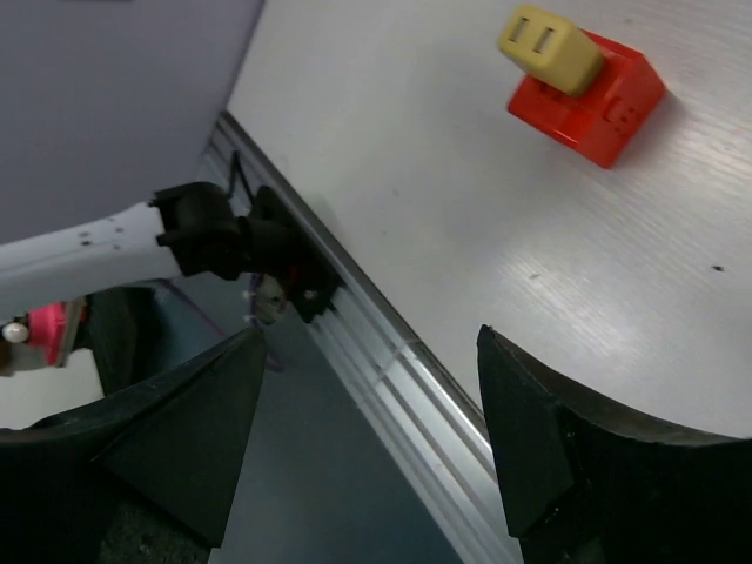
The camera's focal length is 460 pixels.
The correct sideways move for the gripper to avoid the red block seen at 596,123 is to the left.
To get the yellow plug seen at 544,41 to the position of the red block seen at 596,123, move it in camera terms 3.9 cm to the right, 3.2 cm down and 2.8 cm forward.
